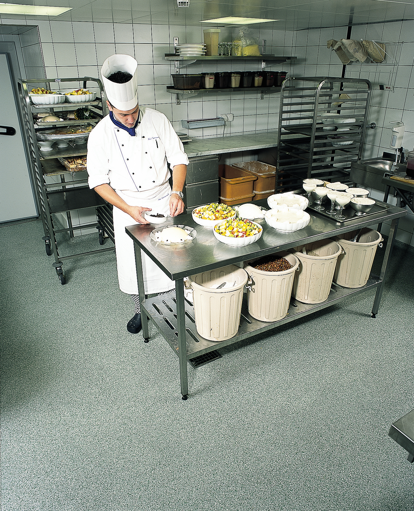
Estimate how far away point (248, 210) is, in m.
2.535
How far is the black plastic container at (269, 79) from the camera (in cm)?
475.8
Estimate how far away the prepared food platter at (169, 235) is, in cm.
227.7
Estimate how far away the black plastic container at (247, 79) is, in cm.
459.8
